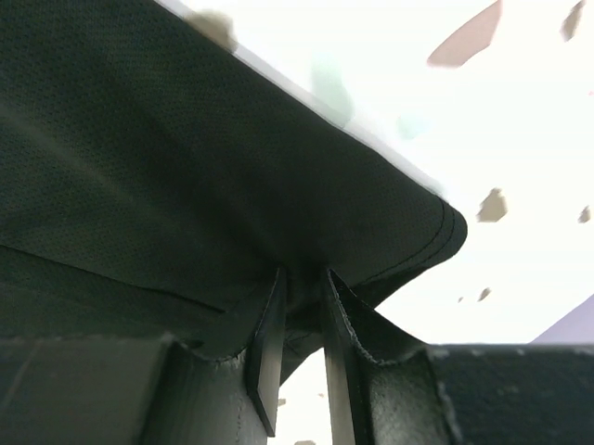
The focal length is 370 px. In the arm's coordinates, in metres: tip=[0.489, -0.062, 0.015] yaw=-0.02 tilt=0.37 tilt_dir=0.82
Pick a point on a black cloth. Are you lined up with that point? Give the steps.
Black cloth: pixel (165, 176)
Going straight down, the gripper lands at: (300, 271)
Error right in the image ≈ -0.043 m
Error up in the image ≈ 0.047 m
Image right, in the arm's axes = (cos(yaw), sin(yaw)) = (cos(-0.02), sin(-0.02)) = (1.000, -0.020)
Image up, in the arm's axes = (-sin(yaw), cos(yaw)) = (0.020, 1.000)
Move = error right × image right + error up × image up = -0.043 × (1.000, -0.020) + 0.047 × (0.020, 1.000) = (-0.042, 0.048) m
Goal = tip + move = (0.489, -0.062) + (-0.042, 0.048) = (0.447, -0.014) m
Length of the move = √((-0.042)² + 0.048²) = 0.064 m
Lined up (within 0.02 m)? 0.064 ≥ 0.02, so no
